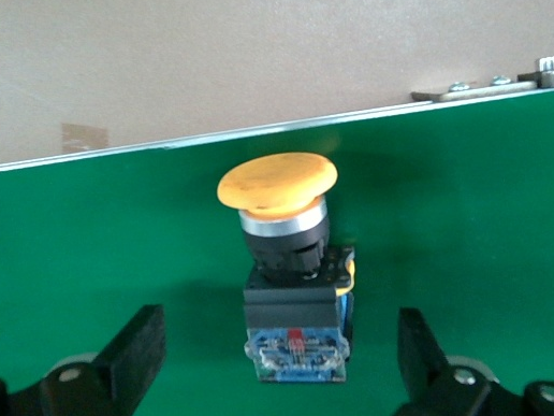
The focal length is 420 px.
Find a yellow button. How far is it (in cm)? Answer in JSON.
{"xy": [278, 185], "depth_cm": 13.4}
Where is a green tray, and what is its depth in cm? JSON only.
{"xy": [495, 215], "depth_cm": 15.0}
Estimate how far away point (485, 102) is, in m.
0.142
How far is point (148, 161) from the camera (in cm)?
16.2
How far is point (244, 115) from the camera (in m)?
0.226
